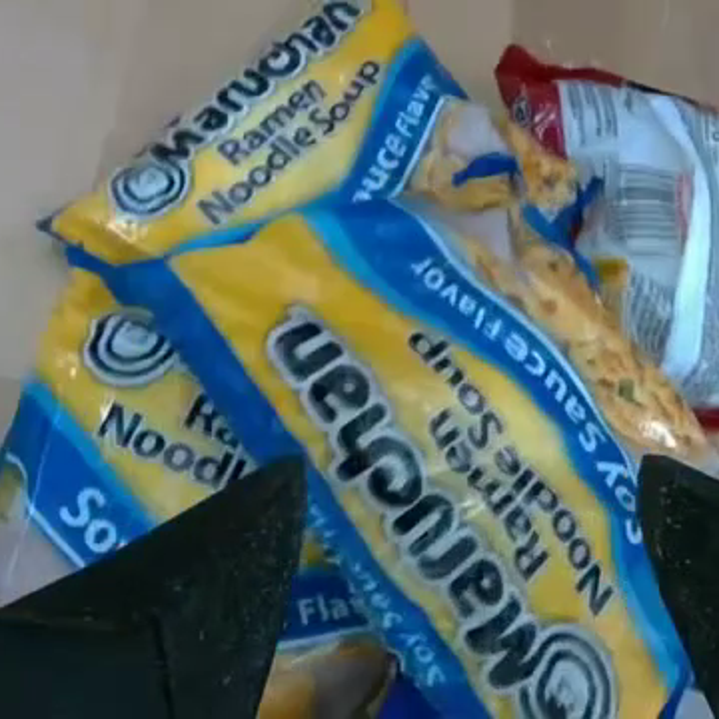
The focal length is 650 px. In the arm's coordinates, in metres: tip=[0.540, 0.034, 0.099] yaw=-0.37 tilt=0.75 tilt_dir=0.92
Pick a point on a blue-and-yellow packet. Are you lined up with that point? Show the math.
Blue-and-yellow packet: pixel (444, 458)
Where the gripper would land if lowered straight down: (433, 499)
Offset right in the picture ≈ 0.003 m
Offset up in the picture ≈ 0.009 m
Picture right, in the arm's axes = (cos(yaw), sin(yaw)) = (cos(-0.37), sin(-0.37)) = (0.932, -0.362)
Picture up, in the arm's axes = (-sin(yaw), cos(yaw)) = (0.362, 0.932)
Move = offset right · picture right + offset up · picture up = 0.003 · (0.932, -0.362) + 0.009 · (0.362, 0.932) = (0.006, 0.007) m
Target = tip + move = (0.540, 0.034) + (0.006, 0.007) = (0.546, 0.041) m
Distance to move = √(0.006² + 0.007²) = 0.009 m
Lined up (within 0.02 m)? 0.009 < 0.02, so yes
